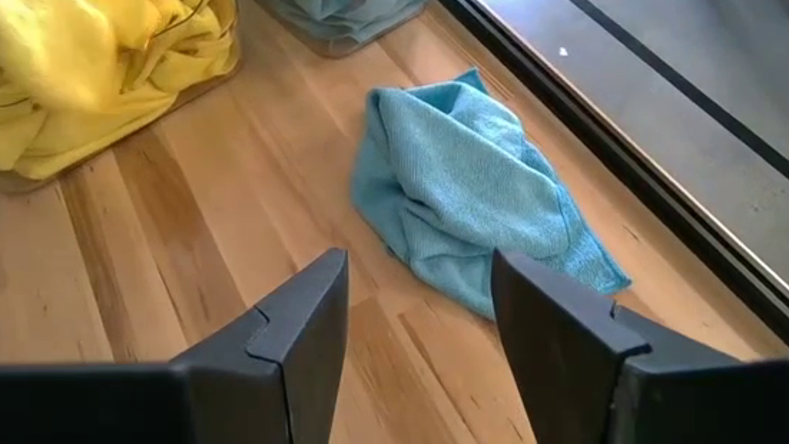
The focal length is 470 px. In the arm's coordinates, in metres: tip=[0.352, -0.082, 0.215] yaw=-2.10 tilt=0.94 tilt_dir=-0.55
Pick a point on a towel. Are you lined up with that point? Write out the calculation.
Towel: pixel (473, 201)
Where the gripper would land if lowered straight down: (385, 408)
Gap right in the image: about 0.063 m
Gap up in the image: about 0.136 m
Image right, in the arm's axes = (cos(yaw), sin(yaw)) = (cos(-2.10), sin(-2.10)) = (-0.505, -0.863)
Image up, in the arm's axes = (-sin(yaw), cos(yaw)) = (0.863, -0.505)
Move = gap right * image right + gap up * image up = 0.063 * (-0.505, -0.863) + 0.136 * (0.863, -0.505) = (0.086, -0.123) m
Target = tip + move = (0.352, -0.082) + (0.086, -0.123) = (0.438, -0.205) m
Length of the move = sqrt(0.086^2 + (-0.123)^2) = 0.150 m
Lined up (within 0.02 m)? 0.150 >= 0.02, so no
